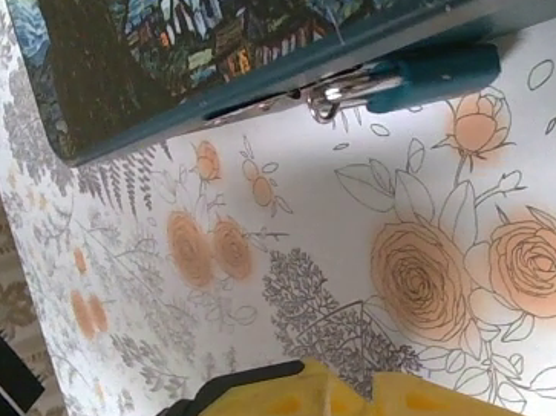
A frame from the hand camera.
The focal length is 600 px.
Query: Depth comparison between point (345, 129) and point (129, 26): which is farther?
Result: Point (345, 129).
Query: If I'm looking through this camera, how far away is point (262, 84)?
Result: ~0.091 m.
Query: distance from camera to point (284, 127)?
Result: ~0.214 m.
